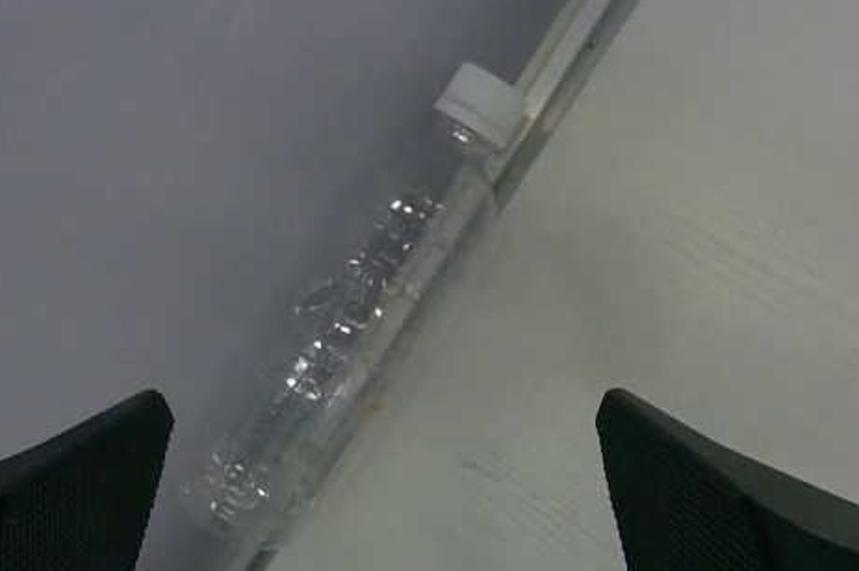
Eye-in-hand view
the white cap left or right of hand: Right.
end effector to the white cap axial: 15.4 centimetres.
